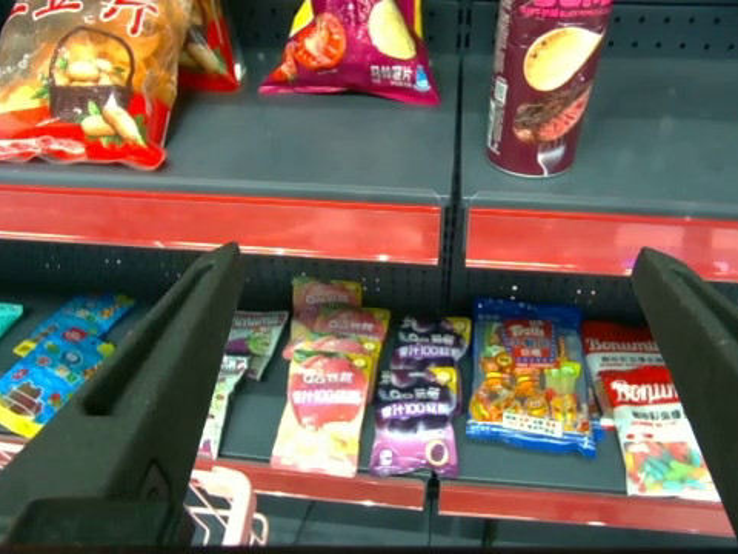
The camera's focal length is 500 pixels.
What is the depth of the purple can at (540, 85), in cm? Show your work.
True size ~ 6.3 cm
Edge pixels: (493, 82), (591, 90)
Size in the image = sqrt((591 - 493)**2 + (90 - 82)**2) = 98 px
Distance = focal length * true size / size in the image = 500 * 6.3 / 98 = 32.1 cm
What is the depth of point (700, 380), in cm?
10.1
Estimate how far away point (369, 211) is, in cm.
33.5
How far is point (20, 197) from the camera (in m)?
0.37
